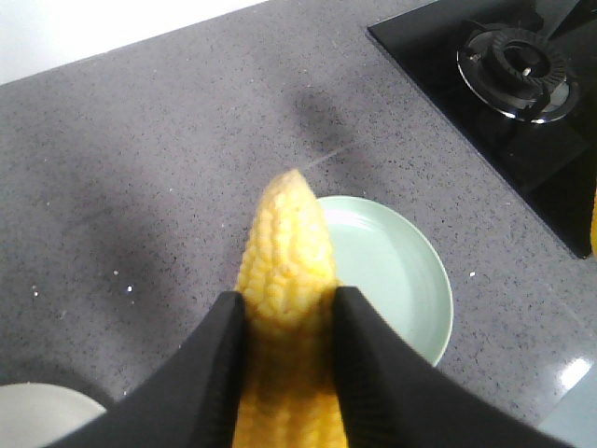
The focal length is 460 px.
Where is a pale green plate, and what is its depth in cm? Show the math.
Pixel: (384, 257)
Edge pixels: (319, 199), (451, 322)
Size in the image = sqrt((451 - 319)^2 + (322 - 199)^2) = 180 px
Actual size: about 17.3 cm
Distance from the camera = focal length * actual size / size in the image = 460 * 17.3 / 180 = 44.2 cm
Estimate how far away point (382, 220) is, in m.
0.48
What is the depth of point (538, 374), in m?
0.44
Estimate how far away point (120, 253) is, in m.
0.44
